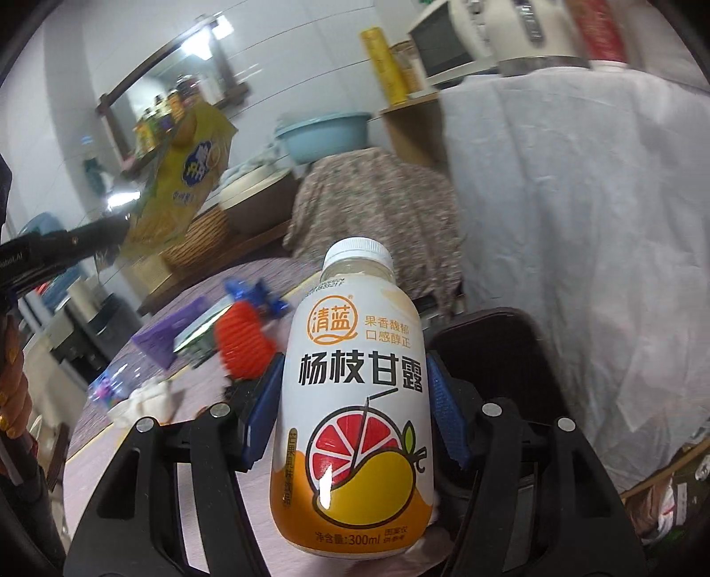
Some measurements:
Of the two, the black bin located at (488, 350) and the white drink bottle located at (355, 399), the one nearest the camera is the white drink bottle.
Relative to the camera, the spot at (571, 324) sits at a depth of 13.3 inches.
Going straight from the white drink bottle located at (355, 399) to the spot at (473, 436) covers 1.5 inches.
